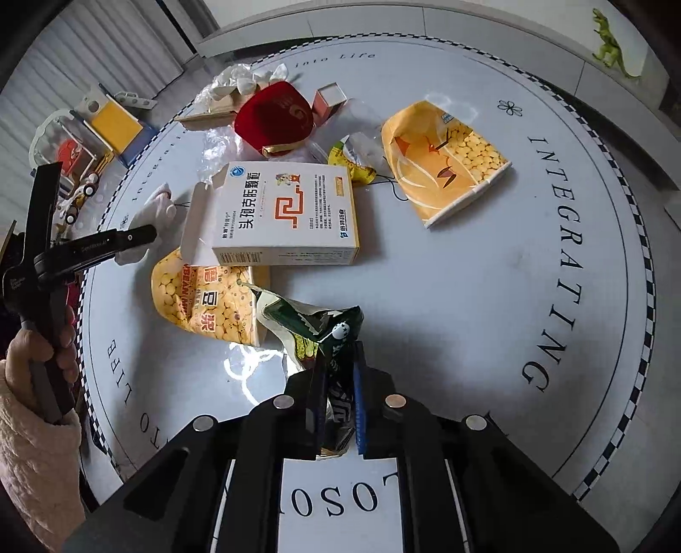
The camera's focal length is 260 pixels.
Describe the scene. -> A black gripper reaches over a round grey table with printed lettering and a checkered border. Empty packets, boxes and crumpled plastic are scattered on the table. On the left, a hand holds another black gripper-like tool.
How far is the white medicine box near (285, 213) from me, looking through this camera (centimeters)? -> The white medicine box near (285, 213) sits about 15.4 cm away.
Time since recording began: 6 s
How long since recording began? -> 6 s
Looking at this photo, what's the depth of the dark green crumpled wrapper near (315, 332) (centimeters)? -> 11.2 cm.
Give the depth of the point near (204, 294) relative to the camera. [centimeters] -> I'd say 16.1 cm.
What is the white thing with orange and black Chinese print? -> It is a cardboard medicine box.
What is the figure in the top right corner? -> a green toy dinosaur
